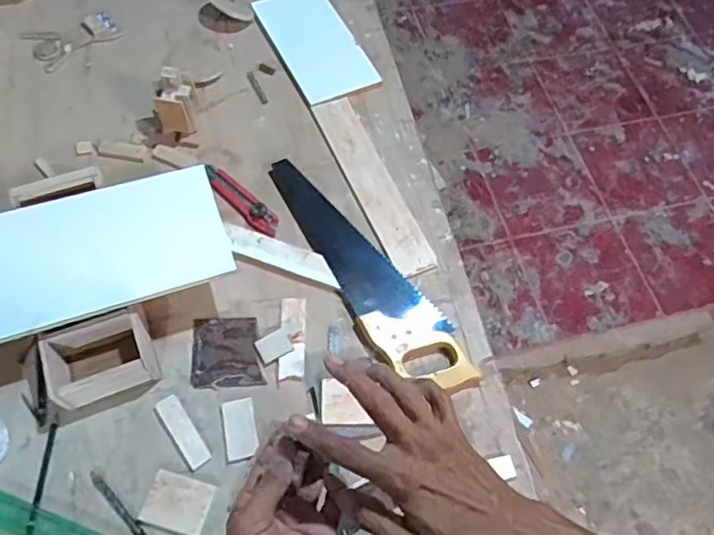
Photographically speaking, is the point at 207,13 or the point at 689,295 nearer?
the point at 207,13

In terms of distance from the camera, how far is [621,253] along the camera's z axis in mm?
1536

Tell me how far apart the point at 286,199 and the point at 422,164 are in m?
0.22

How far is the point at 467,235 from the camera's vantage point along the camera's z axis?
1569mm

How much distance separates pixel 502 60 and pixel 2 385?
5.620 feet

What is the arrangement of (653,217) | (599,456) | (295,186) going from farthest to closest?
(653,217) → (599,456) → (295,186)

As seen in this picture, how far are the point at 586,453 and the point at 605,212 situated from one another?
663 mm

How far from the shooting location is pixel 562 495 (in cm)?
133.8

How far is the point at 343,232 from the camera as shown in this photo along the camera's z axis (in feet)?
2.67

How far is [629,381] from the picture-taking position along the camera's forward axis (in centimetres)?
148.0

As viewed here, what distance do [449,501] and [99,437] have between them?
459 millimetres

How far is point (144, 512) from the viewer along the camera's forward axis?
627 millimetres

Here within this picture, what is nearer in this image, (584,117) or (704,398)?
(704,398)

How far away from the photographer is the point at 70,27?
955 mm

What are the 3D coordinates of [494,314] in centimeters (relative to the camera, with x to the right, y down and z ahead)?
(34.0, 11.7, 141.6)

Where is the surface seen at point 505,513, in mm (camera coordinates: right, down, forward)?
(100, 165, 383)

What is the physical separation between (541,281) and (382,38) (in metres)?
0.78

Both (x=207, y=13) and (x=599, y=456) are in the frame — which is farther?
(x=599, y=456)

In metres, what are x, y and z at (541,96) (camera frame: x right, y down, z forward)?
(0.593, -0.551, 1.834)

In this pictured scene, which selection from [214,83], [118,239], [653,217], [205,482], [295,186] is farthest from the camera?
[653,217]

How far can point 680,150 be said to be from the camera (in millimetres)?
1755

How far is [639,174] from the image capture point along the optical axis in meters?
1.69

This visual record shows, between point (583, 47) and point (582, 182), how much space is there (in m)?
0.59
